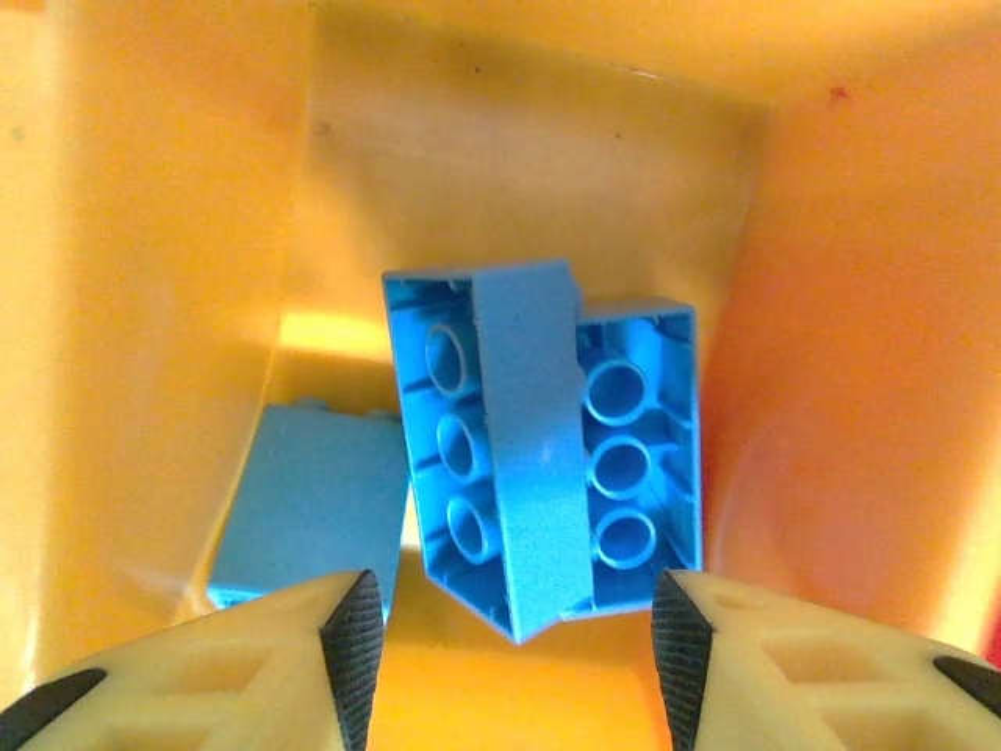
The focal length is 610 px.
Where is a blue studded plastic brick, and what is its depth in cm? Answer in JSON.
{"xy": [321, 496], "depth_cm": 11.9}
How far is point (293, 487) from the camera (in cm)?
12.0
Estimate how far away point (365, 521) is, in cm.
11.8
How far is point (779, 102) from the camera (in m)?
0.125
